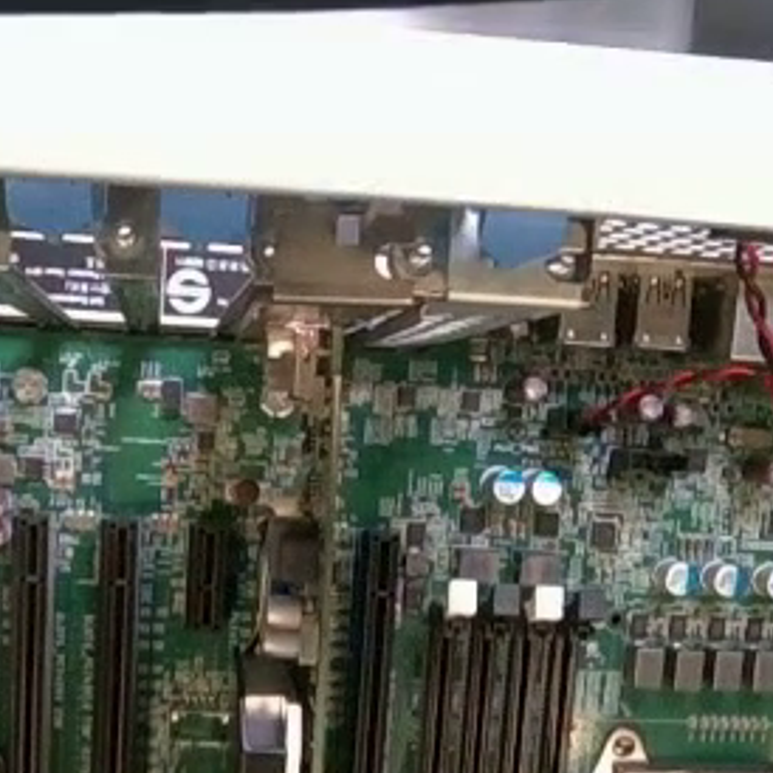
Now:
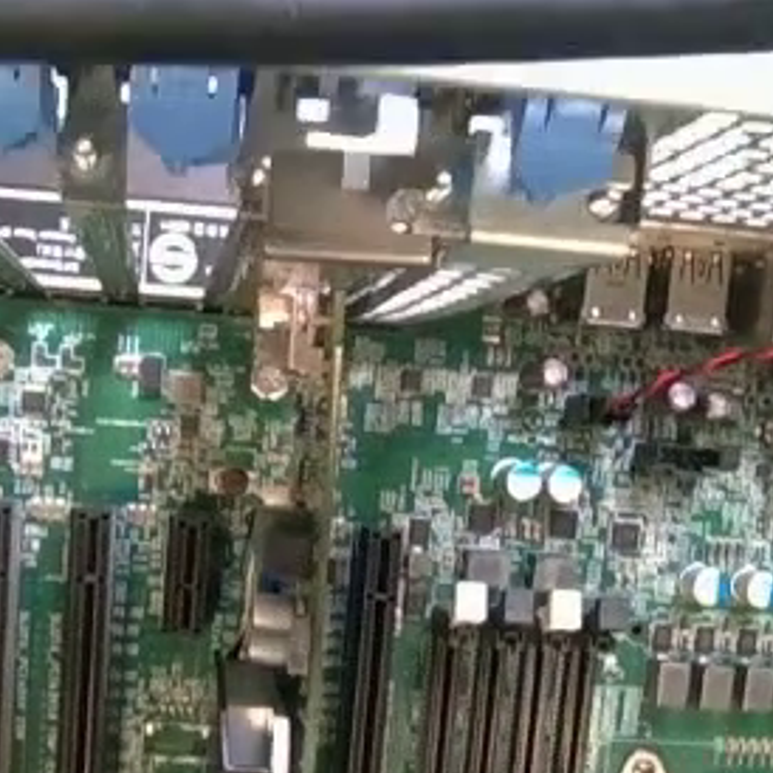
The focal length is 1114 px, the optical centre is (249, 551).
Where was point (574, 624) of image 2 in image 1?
[556, 615]
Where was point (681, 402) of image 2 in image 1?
[650, 412]
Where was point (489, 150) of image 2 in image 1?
[462, 224]
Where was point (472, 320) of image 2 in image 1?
[460, 344]
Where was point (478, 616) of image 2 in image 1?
[469, 609]
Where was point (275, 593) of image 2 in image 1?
[286, 594]
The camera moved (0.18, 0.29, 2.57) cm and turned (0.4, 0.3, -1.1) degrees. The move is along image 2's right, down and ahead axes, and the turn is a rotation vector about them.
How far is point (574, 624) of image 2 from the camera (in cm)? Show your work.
In image 1: (556, 615)
Lens distortion: small
Corrected for the turn = (556, 615) rotated by (-0.4, -0.3, 1.1) degrees = (549, 629)
Disparity in x = 549 - 574 = -25 px
Pixels from centre = 549 - 249 = 300 px
Depth = (focal length * move right - pixels from centre * move ahead) / disparity = (1114 * 0.18 - 300 * 2.57) / (-25) = (200.52 - 771) / (-25) = -570.48 / (-25) = 22.8 cm
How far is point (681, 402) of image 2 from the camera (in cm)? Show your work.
In image 1: (650, 412)
Lens distortion: small
Corrected for the turn = (650, 412) rotated by (-0.4, -0.3, 1.1) degrees = (646, 428)
Disparity in x = 646 - 681 = -35 px
Pixels from centre = 646 - 249 = 397 px
Depth = (focal length * move right - pixels from centre * move ahead) / disparity = (1114 * 0.18 - 397 * 2.57) / (-35) = (200.52 - 1020.29) / (-35) = -819.77 / (-35) = 23.4 cm
